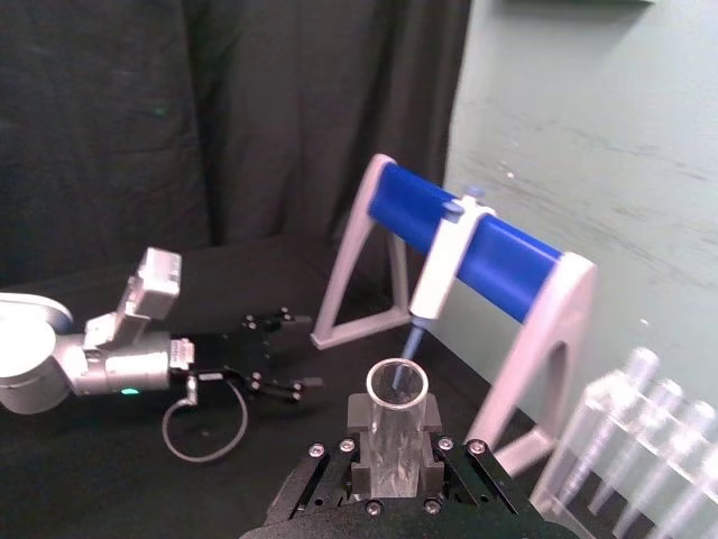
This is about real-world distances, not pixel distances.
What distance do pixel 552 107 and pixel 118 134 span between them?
2.325ft

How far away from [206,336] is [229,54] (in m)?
0.487

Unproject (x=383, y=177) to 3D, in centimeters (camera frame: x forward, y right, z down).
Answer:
(54.5, 3.1, -11.4)

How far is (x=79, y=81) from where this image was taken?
2.016 ft

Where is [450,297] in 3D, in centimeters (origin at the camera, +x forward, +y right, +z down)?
(106.6, 22.2, 6.4)

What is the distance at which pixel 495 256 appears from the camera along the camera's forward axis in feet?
1.344

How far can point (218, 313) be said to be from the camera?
0.686 meters

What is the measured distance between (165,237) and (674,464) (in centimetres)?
77.8

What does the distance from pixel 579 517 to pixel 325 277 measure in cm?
51.2

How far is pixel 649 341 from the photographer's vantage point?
70.1 cm

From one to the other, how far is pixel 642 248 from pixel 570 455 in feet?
1.406

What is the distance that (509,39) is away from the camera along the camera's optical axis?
0.792 m

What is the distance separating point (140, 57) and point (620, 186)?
750 millimetres

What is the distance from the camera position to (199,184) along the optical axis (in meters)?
0.780

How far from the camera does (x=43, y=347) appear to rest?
1.229 feet

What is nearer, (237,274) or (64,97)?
(64,97)

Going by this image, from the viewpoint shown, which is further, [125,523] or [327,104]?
[327,104]

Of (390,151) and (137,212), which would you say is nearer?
(137,212)

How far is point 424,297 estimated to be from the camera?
1.457ft

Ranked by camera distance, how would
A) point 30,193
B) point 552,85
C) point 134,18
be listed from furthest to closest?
point 552,85, point 30,193, point 134,18

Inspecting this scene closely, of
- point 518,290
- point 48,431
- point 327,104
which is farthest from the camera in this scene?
point 327,104

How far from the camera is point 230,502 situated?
1.425ft

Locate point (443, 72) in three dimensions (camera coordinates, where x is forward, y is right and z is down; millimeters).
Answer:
(812, 158, -366)
